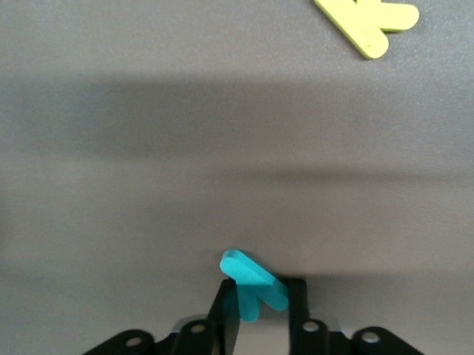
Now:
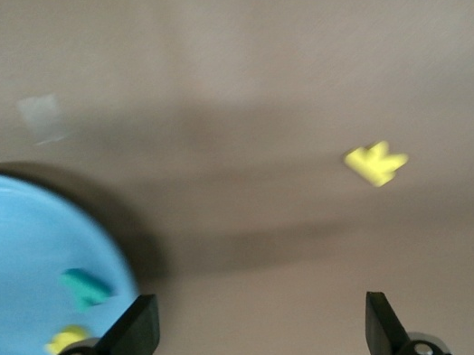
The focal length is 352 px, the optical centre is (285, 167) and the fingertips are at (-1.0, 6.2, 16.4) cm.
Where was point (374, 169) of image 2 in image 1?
[365, 19]
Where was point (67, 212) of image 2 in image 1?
out of view
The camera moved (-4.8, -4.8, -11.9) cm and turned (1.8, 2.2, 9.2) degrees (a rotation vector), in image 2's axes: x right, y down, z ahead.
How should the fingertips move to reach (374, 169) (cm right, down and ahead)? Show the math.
Same point in image 1: (365, 19)
Lens distortion: small
Corrected for the turn = (365, 19) rotated by (-1.8, -2.2, -9.2) degrees = (327, 23)
Parallax in y = 23 - 169 = -146 px
Pixels from centre = 23 - 167 = -144 px
Depth = (focal length × move down - pixels from centre × move ahead) / parallax = (352 × (-4.8) - (-144) × (-11.9)) / (-146) = (-1689.6 - 1713.6) / (-146) = -3403.2 / (-146) = 23.3 cm
Right of the camera = (x - centre x) × depth / focal length = (374 - 285) × 23.3 / 352 = 5.9 cm
Down from the camera = (y - centre y) × depth / focal length = (169 - 167) × 23.3 / 352 = 0.1 cm
From the fingertips = (right, down, depth) - fingertips = (5.9, 0.1, 23.3) - (-1.0, 6.2, 16.4) = (6.9, -6.1, 6.9) cm
Is that point where the fingertips would close? no
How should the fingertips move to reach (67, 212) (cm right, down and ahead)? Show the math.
Same point in image 1: out of view, so can't triangulate
Depth by eye ≈ 22.4 cm
Right of the camera ≈ -14.1 cm
Down from the camera ≈ 2.9 cm
From the fingertips = (right, down, depth) - fingertips = (-14.1, 2.9, 22.4) - (-1.0, 6.2, 16.4) = (-13.1, -3.3, 6.0) cm
Is that point where the fingertips would close? no
